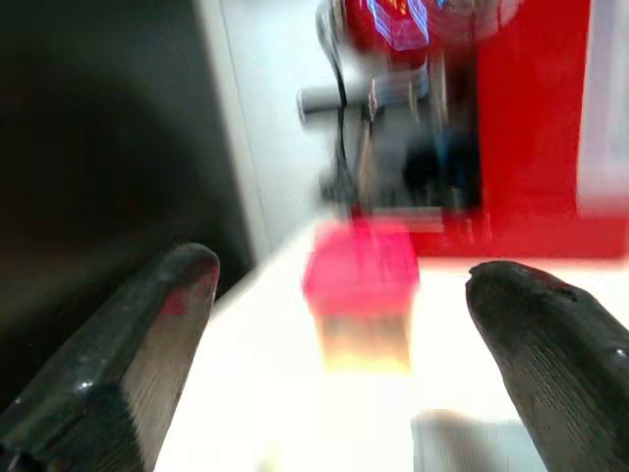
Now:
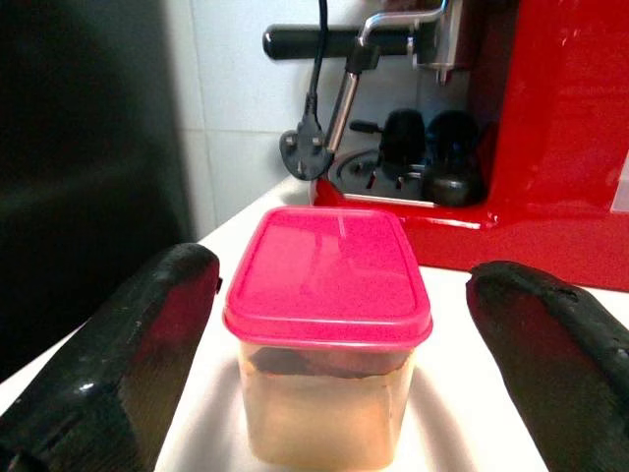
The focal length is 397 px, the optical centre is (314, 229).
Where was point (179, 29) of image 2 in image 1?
[229, 108]
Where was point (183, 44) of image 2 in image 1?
[233, 119]
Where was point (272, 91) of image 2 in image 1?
[307, 143]
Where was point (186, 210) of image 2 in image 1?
[250, 248]
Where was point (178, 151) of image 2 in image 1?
[239, 202]
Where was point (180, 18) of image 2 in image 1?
[229, 100]
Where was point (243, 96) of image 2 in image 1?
[284, 151]
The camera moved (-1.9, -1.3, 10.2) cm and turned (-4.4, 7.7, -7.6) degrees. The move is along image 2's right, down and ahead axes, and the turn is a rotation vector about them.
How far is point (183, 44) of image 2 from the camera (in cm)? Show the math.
In image 1: (233, 119)
Lens distortion: small
Without the rotation = (233, 119) rotated by (4.4, -7.7, 7.6) degrees = (191, 67)
Disparity in y = 67 - 44 = 23 px
Pixels from centre = 67 - 229 = -162 px
Depth = (focal length · move down - pixels from centre · move ahead) / disparity = (397 · (-1.3) - (-162) · 10.2) / 23 = (-516.1 - (-1652.4)) / 23 = 1136.3 / 23 = 49.4 cm
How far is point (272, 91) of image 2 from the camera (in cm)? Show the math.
In image 1: (307, 143)
Lens distortion: small
Without the rotation = (307, 143) rotated by (4.4, -7.7, 7.6) degrees = (267, 106)
Disparity in y = 106 - 91 = 15 px
Pixels from centre = 106 - 229 = -123 px
Depth = (focal length · move down - pixels from centre · move ahead) / disparity = (397 · (-1.3) - (-123) · 10.2) / 15 = (-516.1 - (-1254.6)) / 15 = 738.5 / 15 = 49.2 cm
